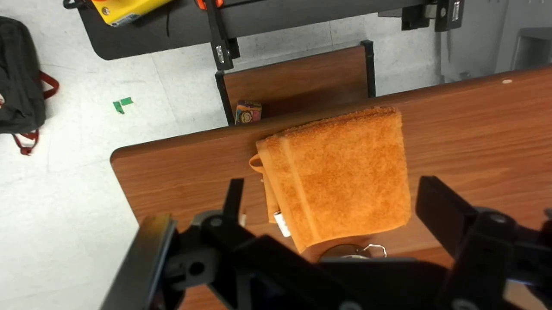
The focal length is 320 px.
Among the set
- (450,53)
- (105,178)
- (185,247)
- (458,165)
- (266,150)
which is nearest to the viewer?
(185,247)

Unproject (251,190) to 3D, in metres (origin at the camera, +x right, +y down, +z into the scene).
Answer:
(-0.038, 0.049, 0.460)

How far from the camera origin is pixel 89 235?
1.471 m

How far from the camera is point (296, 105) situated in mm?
1094

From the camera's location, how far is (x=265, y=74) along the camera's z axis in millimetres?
1050

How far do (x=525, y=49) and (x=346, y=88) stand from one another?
1.660 feet

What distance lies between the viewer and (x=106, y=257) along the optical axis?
1542 mm

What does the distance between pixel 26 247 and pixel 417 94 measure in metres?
1.812

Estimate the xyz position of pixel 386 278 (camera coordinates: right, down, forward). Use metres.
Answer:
(0.031, 0.035, 0.089)

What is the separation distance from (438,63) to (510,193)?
30.37 inches

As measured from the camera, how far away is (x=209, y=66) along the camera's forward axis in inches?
43.46

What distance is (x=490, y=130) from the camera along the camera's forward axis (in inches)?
16.77

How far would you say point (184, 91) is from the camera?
45.06 inches

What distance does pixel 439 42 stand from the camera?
1078mm

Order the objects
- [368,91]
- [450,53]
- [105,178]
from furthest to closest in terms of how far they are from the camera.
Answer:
[105,178]
[368,91]
[450,53]

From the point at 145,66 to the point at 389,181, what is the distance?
97.3 centimetres

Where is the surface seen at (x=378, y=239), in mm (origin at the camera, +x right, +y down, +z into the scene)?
(165, 137, 518)

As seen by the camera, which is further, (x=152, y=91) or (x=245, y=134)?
(x=152, y=91)

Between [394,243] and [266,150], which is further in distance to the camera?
[394,243]

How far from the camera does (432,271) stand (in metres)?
0.093

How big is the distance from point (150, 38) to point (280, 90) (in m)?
0.700

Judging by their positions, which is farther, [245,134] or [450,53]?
[450,53]

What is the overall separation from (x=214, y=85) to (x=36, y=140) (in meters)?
0.737
